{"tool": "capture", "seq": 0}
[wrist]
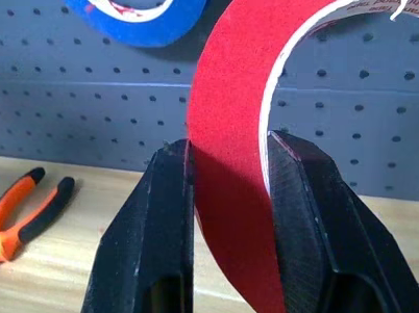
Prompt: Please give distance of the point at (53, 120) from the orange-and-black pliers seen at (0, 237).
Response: 108 mm

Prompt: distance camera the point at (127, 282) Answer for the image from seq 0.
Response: 61 mm

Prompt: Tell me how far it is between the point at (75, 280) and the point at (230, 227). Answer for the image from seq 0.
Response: 244 mm

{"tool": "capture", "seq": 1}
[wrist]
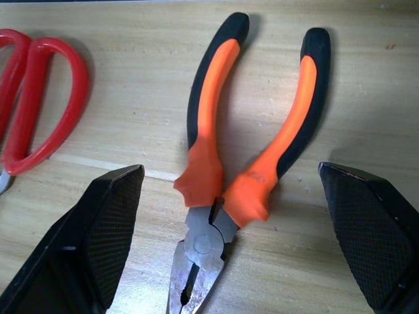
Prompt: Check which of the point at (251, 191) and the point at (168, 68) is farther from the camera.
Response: the point at (168, 68)

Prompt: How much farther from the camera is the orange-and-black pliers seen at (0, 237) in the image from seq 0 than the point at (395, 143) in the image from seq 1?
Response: 216 mm

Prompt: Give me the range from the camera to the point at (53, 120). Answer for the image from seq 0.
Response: 362 mm

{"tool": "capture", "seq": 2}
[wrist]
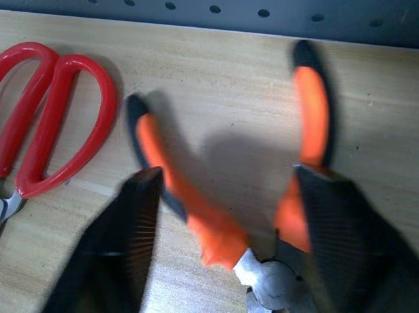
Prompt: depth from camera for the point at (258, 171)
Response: 124 mm

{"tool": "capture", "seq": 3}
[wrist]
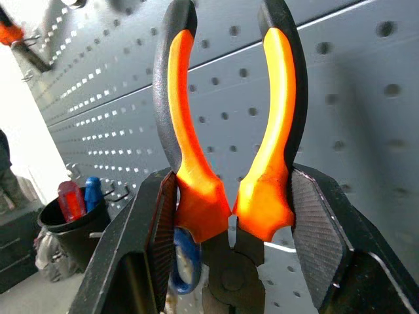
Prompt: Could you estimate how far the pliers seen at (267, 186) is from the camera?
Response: 82 mm

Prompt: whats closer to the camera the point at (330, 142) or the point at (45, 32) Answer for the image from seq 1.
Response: the point at (330, 142)

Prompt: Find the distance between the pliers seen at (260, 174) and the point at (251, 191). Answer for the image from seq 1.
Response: 8 mm

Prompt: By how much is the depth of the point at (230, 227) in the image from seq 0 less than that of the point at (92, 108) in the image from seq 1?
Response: 50 mm

